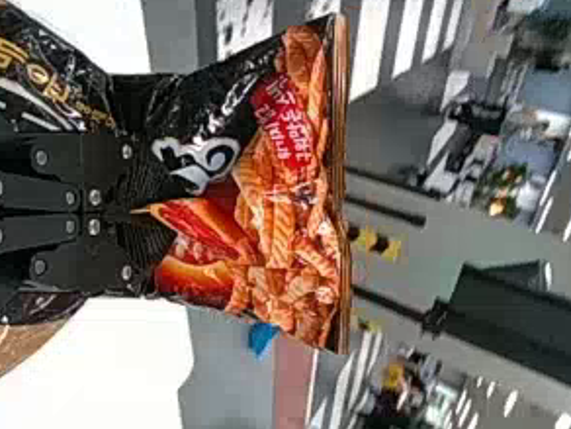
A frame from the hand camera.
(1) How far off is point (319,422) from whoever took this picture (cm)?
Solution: around 609cm
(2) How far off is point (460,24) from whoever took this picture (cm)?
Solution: around 555cm
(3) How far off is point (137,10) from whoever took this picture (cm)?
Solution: around 52cm
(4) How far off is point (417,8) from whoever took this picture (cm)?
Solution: around 376cm
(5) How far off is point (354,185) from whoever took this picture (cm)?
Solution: around 327cm
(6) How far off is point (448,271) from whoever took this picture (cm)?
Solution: around 231cm
